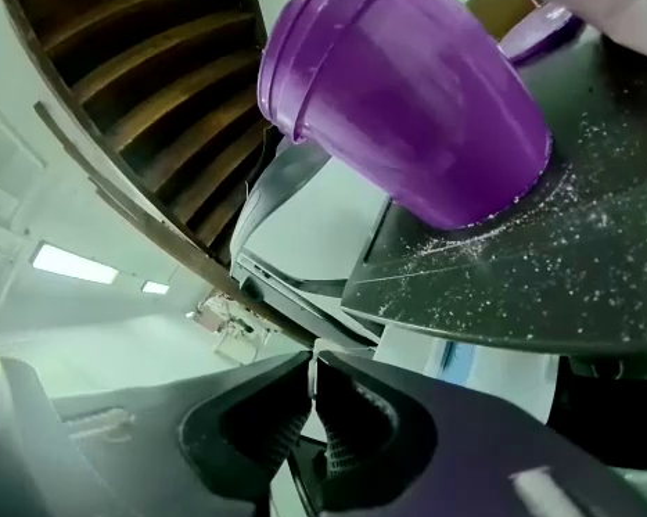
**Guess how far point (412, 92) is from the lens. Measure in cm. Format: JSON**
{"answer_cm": 8.5}

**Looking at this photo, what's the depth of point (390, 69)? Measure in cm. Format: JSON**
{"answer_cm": 7.9}

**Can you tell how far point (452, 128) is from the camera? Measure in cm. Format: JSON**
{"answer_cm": 9.2}

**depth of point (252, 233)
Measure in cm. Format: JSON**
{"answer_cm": 50.1}

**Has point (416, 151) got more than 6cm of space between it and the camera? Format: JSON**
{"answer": true}

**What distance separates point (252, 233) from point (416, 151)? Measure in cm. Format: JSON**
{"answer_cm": 45.5}

